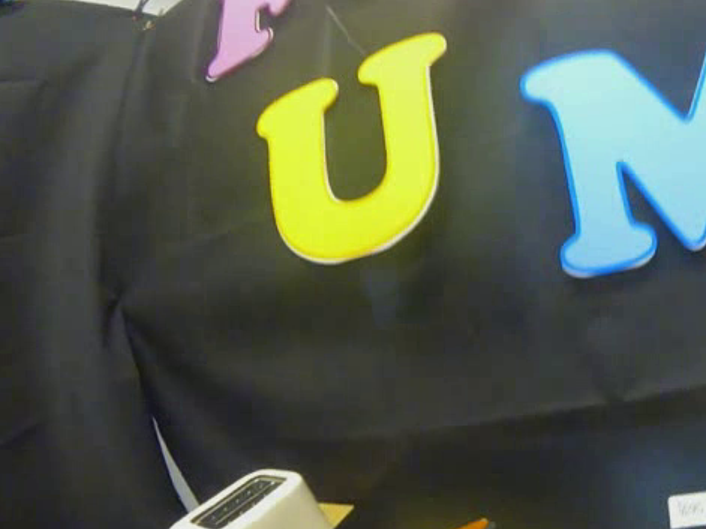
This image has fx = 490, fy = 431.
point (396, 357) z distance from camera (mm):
611
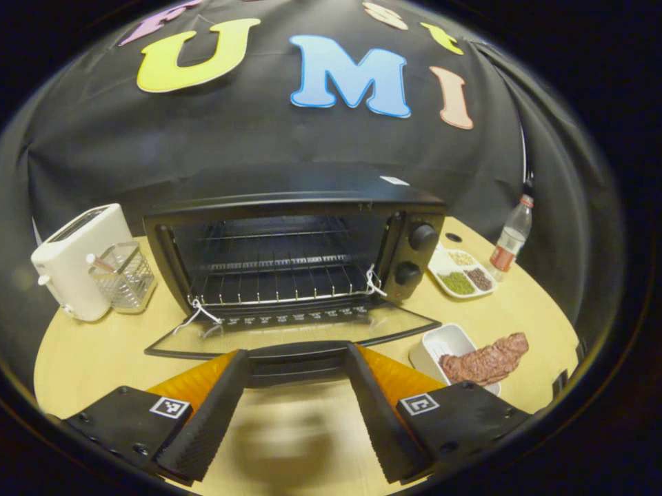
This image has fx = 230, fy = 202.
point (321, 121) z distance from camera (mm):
465
